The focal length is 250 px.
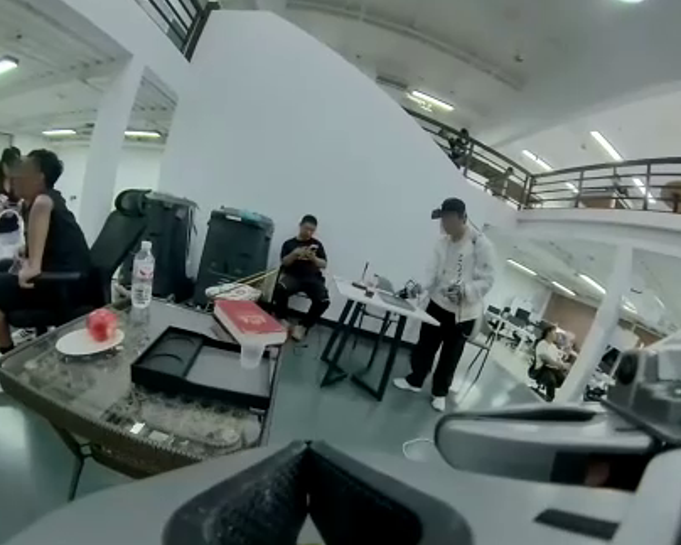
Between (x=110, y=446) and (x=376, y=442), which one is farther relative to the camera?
(x=376, y=442)

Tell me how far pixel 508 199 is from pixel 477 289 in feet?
14.036

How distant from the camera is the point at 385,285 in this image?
2809 mm

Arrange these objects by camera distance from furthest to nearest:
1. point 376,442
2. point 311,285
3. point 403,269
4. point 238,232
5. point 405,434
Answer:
point 403,269 → point 311,285 → point 238,232 → point 405,434 → point 376,442

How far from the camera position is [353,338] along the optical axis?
284.9cm

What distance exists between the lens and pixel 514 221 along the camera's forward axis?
4.893m

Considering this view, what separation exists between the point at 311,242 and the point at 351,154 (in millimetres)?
1119

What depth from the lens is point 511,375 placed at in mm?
3677

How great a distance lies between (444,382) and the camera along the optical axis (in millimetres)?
2055

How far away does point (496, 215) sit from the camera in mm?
4867

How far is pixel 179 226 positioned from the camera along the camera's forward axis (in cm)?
214.5

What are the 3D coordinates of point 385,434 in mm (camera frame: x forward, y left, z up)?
(1434, -318, -1020)

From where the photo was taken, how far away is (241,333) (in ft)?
2.283

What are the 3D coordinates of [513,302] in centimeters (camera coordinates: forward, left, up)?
(724.3, -530.9, -75.1)

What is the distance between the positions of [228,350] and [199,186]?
108.46 inches

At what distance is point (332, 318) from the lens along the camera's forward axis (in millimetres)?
3065

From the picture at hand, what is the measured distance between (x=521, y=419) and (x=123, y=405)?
22.20 inches

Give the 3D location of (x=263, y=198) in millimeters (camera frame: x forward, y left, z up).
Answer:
(2816, 847, 865)

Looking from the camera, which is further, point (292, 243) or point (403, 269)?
point (403, 269)

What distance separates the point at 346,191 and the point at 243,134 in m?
1.353

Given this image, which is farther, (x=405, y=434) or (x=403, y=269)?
(x=403, y=269)

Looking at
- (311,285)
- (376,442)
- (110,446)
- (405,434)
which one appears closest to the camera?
(110,446)

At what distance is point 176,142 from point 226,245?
1.756 metres
